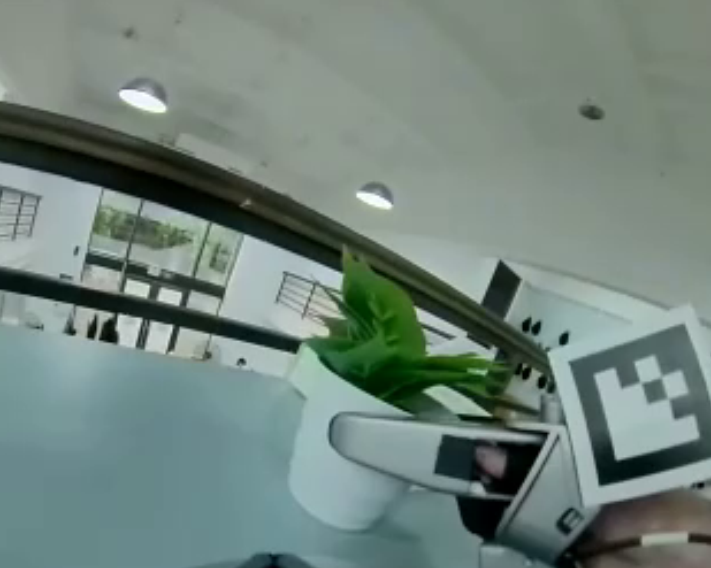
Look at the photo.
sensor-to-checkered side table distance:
not found
